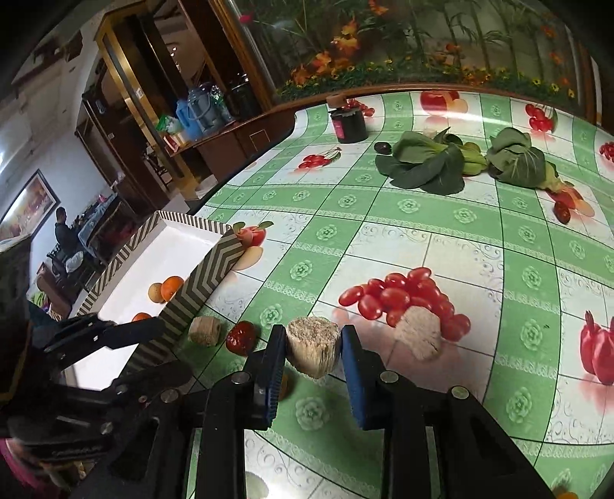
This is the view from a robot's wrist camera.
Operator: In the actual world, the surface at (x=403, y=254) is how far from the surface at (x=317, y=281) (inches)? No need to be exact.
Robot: 3 inches
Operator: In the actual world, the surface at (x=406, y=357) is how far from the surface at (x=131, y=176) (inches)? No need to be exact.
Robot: 156 inches
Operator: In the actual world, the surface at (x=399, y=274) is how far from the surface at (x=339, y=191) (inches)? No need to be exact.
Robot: 6 inches
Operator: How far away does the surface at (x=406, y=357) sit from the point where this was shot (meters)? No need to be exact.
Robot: 0.13 meters
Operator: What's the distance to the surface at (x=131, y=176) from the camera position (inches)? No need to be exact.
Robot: 102 inches
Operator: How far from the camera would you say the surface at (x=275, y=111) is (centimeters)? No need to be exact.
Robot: 111 centimeters
